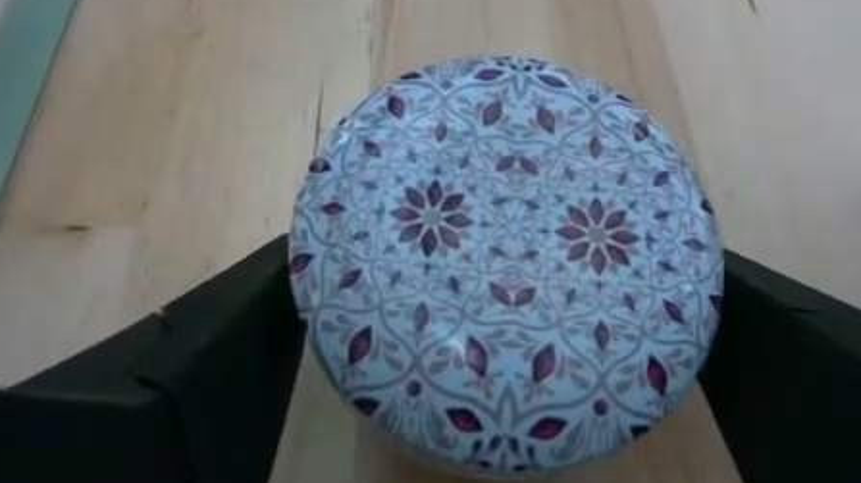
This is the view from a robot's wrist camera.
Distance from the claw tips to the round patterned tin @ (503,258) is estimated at 1.2 inches.
